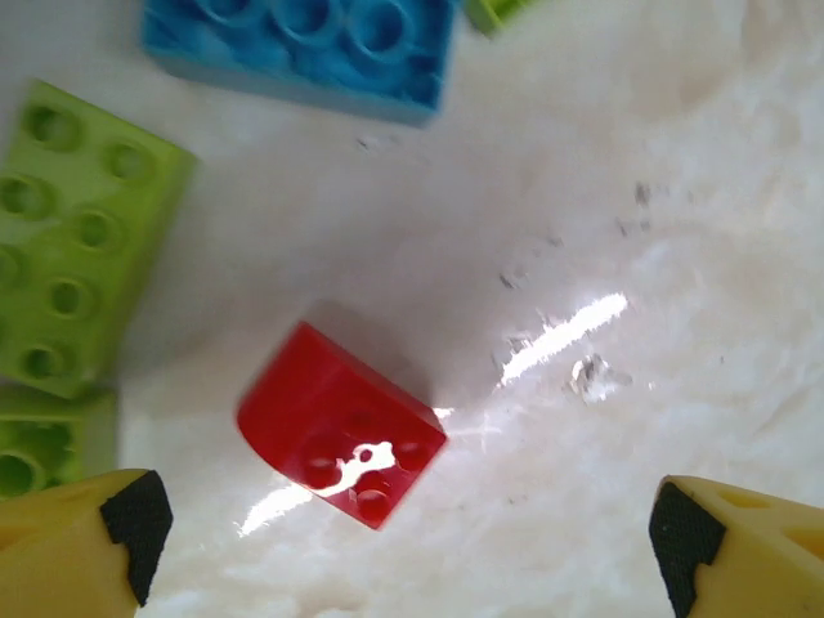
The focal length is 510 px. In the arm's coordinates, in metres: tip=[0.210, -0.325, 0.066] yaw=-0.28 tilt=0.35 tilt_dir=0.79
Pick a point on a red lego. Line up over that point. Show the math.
Red lego: at (327, 421)
Going straight down, the gripper lands at: (384, 431)
Error right in the picture ≈ -0.014 m
Error up in the picture ≈ 0.002 m
Picture right, in the arm's axes = (cos(yaw), sin(yaw)) = (cos(-0.28), sin(-0.28)) = (0.961, -0.276)
Picture up, in the arm's axes = (-sin(yaw), cos(yaw)) = (0.276, 0.961)
Move = error right * picture right + error up * picture up = -0.014 * (0.961, -0.276) + 0.002 * (0.276, 0.961) = (-0.013, 0.006) m
Target = tip + move = (0.210, -0.325) + (-0.013, 0.006) = (0.197, -0.319) m
Distance to move = sqrt((-0.013)^2 + 0.006^2) = 0.014 m
Lined up before the move (within 0.02 m)? 0.014 < 0.02, so yes
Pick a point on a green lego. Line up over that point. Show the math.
Green lego: at (93, 186)
Going straight down, the gripper lands at: (384, 431)
Error right in the picture ≈ -0.063 m
Error up in the picture ≈ 0.058 m
Picture right, in the arm's axes = (cos(yaw), sin(yaw)) = (cos(-0.28), sin(-0.28)) = (0.961, -0.276)
Picture up, in the arm's axes = (-sin(yaw), cos(yaw)) = (0.276, 0.961)
Move = error right * picture right + error up * picture up = -0.063 * (0.961, -0.276) + 0.058 * (0.276, 0.961) = (-0.045, 0.073) m
Target = tip + move = (0.210, -0.325) + (-0.045, 0.073) = (0.165, -0.252) m
Distance to move = sqrt((-0.045)^2 + 0.073^2) = 0.086 m
Lined up before the move (within 0.02 m)? 0.086 >= 0.02, so no
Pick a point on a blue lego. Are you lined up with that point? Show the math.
Blue lego: at (370, 58)
Going straight down, the gripper lands at: (384, 431)
Error right in the picture ≈ -0.004 m
Error up in the picture ≈ 0.086 m
Picture right, in the arm's axes = (cos(yaw), sin(yaw)) = (cos(-0.28), sin(-0.28)) = (0.961, -0.276)
Picture up, in the arm's axes = (-sin(yaw), cos(yaw)) = (0.276, 0.961)
Move = error right * picture right + error up * picture up = -0.004 * (0.961, -0.276) + 0.086 * (0.276, 0.961) = (0.020, 0.084) m
Target = tip + move = (0.210, -0.325) + (0.020, 0.084) = (0.230, -0.241) m
Distance to move = sqrt(0.020^2 + 0.084^2) = 0.086 m
Lined up (within 0.02 m)? 0.086 >= 0.02, so no
